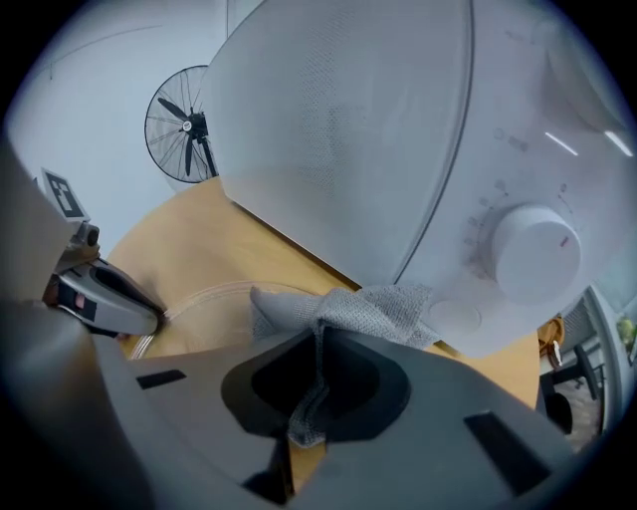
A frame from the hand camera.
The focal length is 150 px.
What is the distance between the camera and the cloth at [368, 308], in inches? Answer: About 3.8 in.
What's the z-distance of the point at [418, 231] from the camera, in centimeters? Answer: About 7.1 cm.
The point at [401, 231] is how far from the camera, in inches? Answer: About 3.1 in.
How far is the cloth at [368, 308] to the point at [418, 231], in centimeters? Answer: About 5.8 cm.
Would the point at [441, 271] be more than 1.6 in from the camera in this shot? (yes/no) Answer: Yes.
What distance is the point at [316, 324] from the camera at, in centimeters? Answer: About 9.8 cm.
